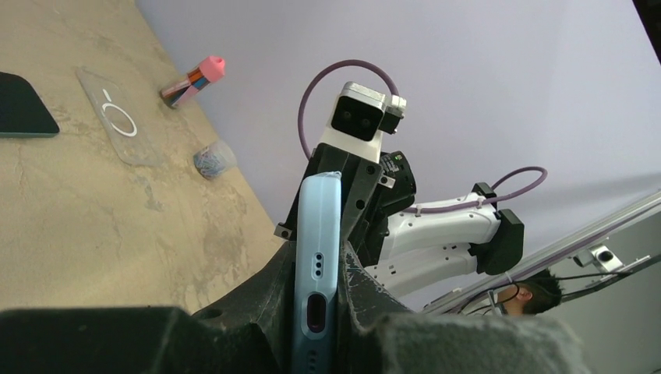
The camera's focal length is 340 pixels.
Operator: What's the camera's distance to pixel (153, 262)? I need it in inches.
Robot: 15.4 inches
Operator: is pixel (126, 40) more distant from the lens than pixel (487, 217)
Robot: yes
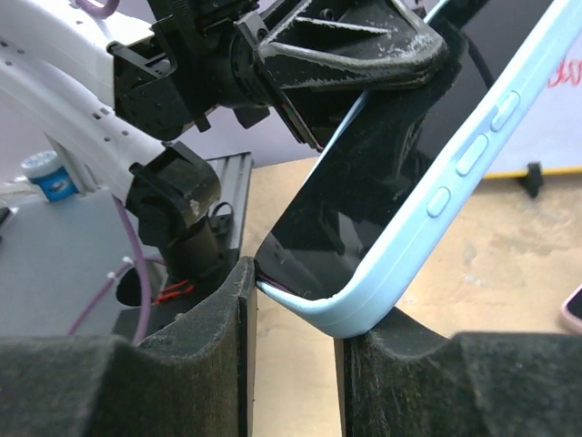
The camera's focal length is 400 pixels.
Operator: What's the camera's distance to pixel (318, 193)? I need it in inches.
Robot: 5.0 inches
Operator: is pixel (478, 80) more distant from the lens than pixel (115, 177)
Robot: no
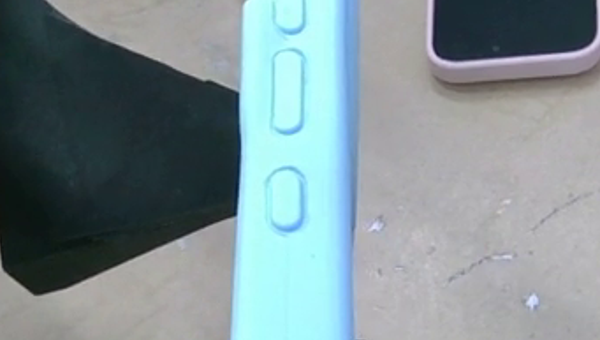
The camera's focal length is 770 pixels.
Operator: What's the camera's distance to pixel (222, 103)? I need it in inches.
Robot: 7.0 inches
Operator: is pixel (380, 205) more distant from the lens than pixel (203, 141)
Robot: yes
